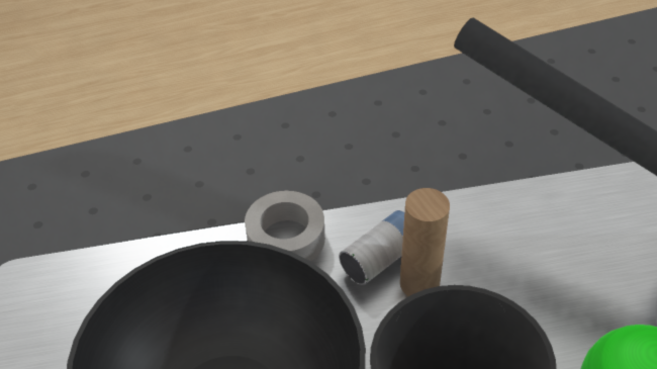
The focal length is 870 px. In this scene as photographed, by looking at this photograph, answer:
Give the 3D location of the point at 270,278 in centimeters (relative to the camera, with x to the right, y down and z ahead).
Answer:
(-3.5, 5.6, 51.9)

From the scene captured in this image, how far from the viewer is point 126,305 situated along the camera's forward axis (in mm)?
501

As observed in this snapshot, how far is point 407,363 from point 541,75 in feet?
0.62

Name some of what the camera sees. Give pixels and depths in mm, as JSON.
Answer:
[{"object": "cylinder", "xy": [424, 240], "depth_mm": 505}, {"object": "bowl", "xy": [216, 360], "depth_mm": 517}]

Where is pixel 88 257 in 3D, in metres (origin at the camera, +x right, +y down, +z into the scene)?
(-0.159, 0.048, 0.578)

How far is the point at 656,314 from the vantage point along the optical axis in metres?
0.54

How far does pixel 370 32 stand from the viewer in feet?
7.06

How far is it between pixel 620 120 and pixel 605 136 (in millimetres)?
12

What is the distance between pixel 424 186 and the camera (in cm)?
61.6

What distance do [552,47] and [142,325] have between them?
1.349 ft

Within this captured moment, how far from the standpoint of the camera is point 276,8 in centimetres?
222.7

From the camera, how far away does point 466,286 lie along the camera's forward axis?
449mm

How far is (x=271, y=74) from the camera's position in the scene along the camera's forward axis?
2.05m

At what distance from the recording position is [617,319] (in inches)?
21.07
